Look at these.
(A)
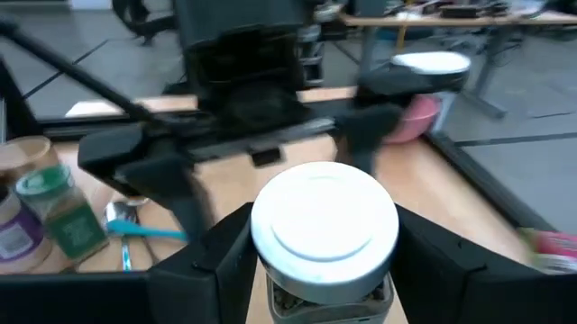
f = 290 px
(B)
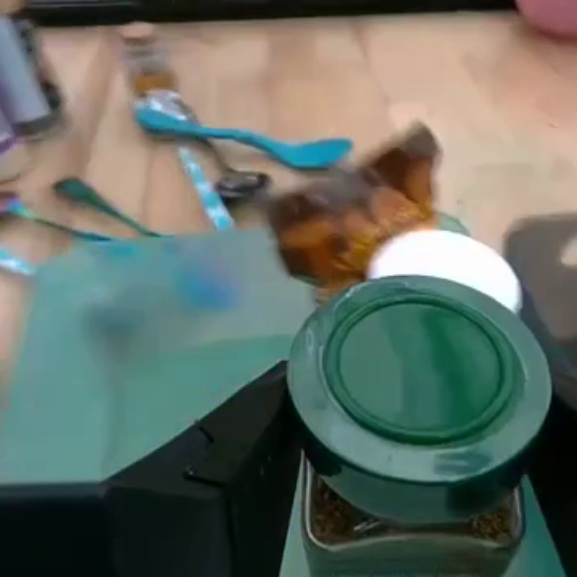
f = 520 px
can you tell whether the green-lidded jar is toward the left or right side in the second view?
right
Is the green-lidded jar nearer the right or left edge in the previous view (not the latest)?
left
